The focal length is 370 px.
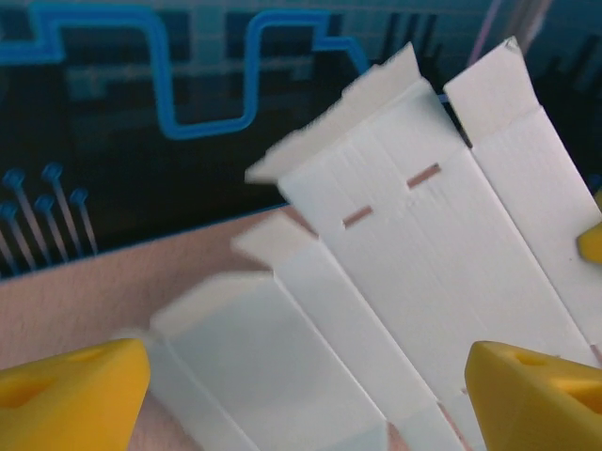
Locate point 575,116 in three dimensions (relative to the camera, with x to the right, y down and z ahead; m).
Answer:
(0.505, -0.199, 0.667)

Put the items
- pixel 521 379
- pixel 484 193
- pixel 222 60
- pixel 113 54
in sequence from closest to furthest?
pixel 521 379 → pixel 484 193 → pixel 113 54 → pixel 222 60

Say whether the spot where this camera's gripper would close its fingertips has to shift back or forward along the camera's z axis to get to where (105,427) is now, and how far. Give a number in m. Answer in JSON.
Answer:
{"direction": "back", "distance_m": 0.017}

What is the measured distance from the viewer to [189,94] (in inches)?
18.03

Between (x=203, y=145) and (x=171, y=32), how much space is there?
0.148 m

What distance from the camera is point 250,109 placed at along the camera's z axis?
51.7cm

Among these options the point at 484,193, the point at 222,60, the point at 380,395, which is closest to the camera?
the point at 484,193

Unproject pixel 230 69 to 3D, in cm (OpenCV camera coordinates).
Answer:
(-9.0, -20.0, 46.7)

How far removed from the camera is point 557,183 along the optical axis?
19.4 cm

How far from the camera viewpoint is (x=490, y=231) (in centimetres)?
20.9

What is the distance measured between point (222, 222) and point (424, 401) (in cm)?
41.5

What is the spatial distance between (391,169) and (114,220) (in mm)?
430

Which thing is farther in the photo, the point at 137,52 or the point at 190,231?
the point at 190,231

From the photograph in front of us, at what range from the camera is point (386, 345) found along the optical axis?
9.63 inches

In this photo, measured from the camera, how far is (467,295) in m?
0.224

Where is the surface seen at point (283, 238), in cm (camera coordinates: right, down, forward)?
(-1.1, 0.8, 22.6)

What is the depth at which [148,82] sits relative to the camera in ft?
1.391

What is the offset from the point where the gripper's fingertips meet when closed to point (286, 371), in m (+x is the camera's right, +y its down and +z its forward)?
(-0.011, 0.068, 0.162)

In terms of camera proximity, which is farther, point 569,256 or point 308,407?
point 308,407

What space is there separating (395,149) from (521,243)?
9.1cm

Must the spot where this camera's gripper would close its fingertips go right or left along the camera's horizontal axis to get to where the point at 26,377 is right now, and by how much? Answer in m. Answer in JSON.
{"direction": "left", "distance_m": 0.055}

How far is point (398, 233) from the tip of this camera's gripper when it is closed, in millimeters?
140

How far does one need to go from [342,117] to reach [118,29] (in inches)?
12.38

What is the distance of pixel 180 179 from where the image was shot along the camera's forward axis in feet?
1.716

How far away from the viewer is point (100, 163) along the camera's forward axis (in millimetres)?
449

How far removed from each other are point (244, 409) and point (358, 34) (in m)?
0.514

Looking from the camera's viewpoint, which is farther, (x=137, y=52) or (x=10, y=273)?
(x=10, y=273)
